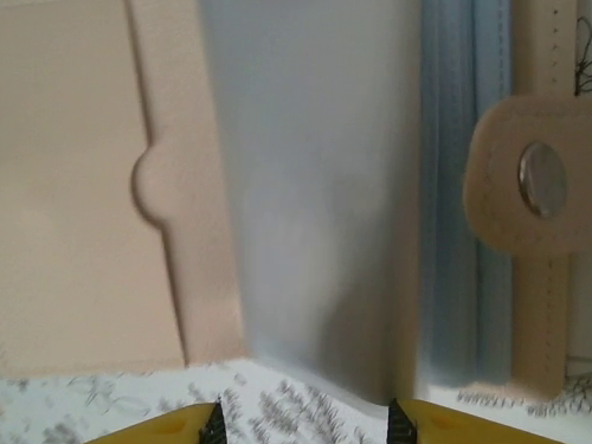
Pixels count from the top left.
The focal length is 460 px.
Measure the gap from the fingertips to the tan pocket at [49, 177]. That's about 9.2 cm.
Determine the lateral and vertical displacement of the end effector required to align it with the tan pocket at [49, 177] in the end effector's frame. It's 6.8 cm to the left and 3.7 cm up.
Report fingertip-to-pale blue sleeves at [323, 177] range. The gap is 5.2 cm.
